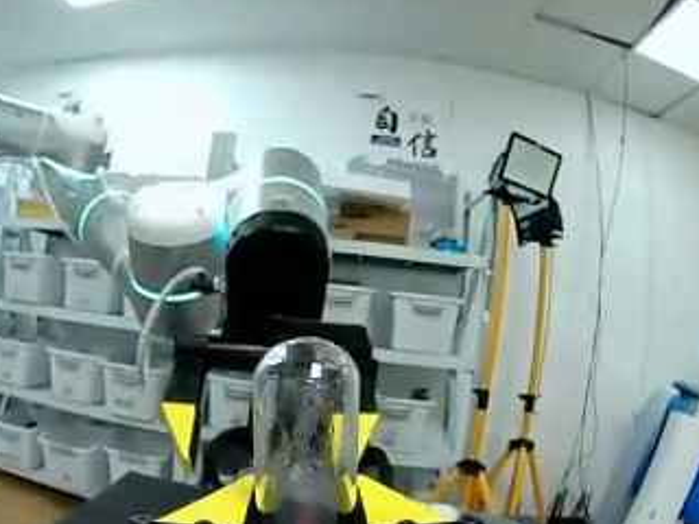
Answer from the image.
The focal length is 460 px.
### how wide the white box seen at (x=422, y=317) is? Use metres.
Looks like 0.251m.

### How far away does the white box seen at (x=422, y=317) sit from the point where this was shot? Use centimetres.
Roughly 178.8cm from the viewpoint.

